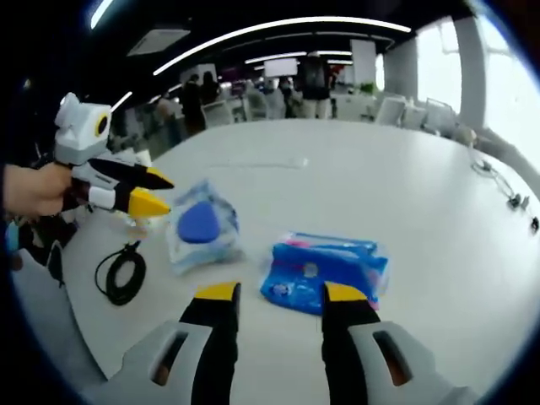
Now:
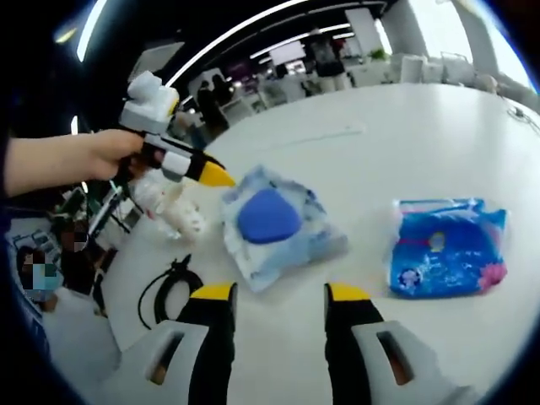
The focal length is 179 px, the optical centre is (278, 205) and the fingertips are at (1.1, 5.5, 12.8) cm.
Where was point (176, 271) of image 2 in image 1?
[127, 251]
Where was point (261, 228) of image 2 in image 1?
[192, 231]
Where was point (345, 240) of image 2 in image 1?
[242, 252]
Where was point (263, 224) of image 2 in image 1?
[194, 228]
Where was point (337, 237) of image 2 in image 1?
[235, 249]
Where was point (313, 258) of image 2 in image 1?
[217, 260]
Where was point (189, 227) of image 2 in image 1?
[143, 219]
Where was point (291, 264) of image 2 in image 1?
[202, 260]
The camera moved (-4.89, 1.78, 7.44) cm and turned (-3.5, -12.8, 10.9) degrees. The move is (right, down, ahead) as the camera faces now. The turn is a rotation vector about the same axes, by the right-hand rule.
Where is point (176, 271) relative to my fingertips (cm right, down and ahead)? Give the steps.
Match in image 1: (127, 251)
Lens distortion: too large to triangulate
Depth by eye ≈ 21.6 cm
Right of the camera ≈ -14.7 cm
Down from the camera ≈ 9.5 cm
From the fingertips = (right, down, depth) − fingertips = (-14.7, 9.5, 21.6) − (1.1, 5.5, 12.8) = (-15.8, 4.0, 8.8) cm
Between the fingers? no
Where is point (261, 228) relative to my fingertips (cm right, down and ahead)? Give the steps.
Match in image 1: (192, 231)
Lens distortion: too large to triangulate
Depth by eye ≈ 22.0 cm
Right of the camera = (x − centre x) × depth ÷ focal length = (261 − 278) × 22.0 ÷ 179 = -2.1 cm
Down from the camera = (y − centre y) × depth ÷ focal length = (228 − 205) × 22.0 ÷ 179 = 2.8 cm
From the fingertips = (right, down, depth) − fingertips = (-2.1, 2.8, 22.0) − (1.1, 5.5, 12.8) = (-3.2, -2.7, 9.2) cm
Between the fingers? no
